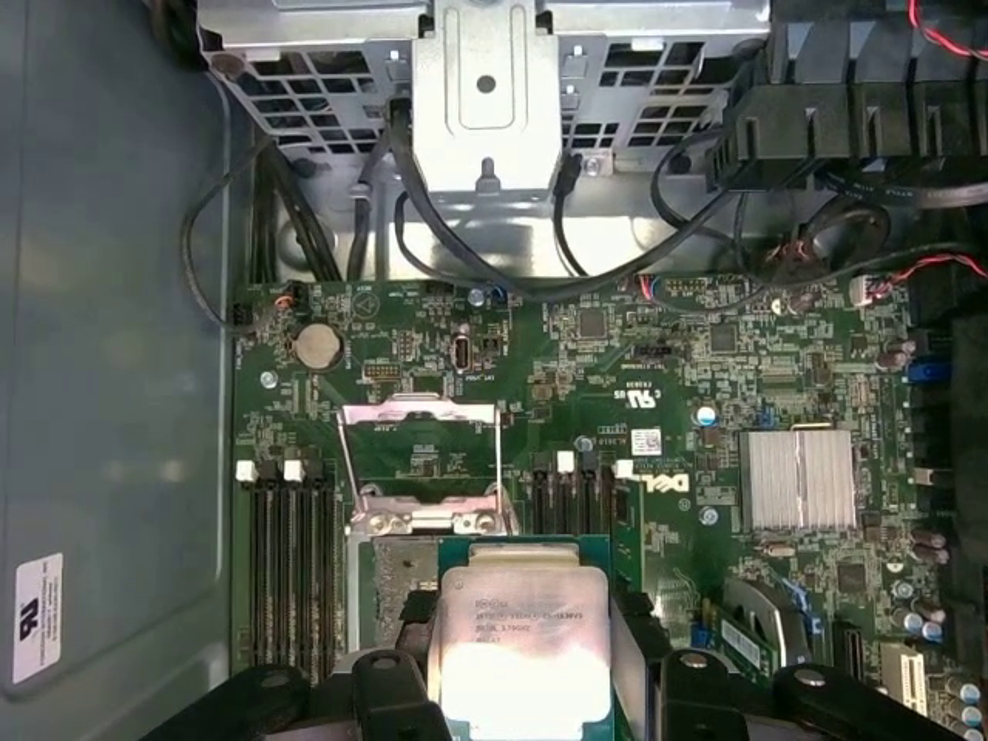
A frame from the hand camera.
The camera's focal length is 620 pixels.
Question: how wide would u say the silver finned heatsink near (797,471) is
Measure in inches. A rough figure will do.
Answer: The silver finned heatsink near (797,471): about 2 inches.

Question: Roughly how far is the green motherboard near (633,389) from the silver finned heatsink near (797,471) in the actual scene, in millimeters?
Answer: I get 76 millimeters.

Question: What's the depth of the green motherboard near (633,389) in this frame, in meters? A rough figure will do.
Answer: I'd estimate 0.27 meters.

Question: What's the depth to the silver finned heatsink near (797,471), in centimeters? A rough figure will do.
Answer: It's 26 centimeters away.

